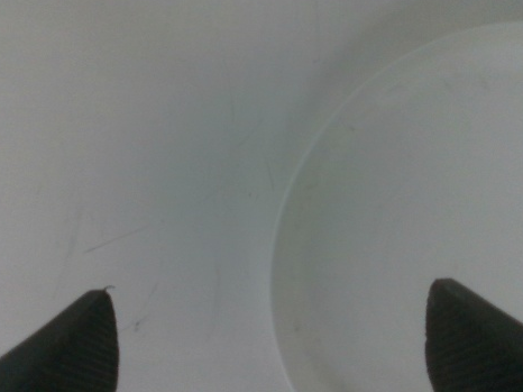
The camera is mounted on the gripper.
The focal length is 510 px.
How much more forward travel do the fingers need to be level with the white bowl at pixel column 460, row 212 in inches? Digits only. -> 3.0
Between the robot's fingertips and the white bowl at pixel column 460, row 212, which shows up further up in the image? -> the white bowl at pixel column 460, row 212
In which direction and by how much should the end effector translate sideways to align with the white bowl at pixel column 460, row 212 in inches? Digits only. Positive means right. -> 2.9
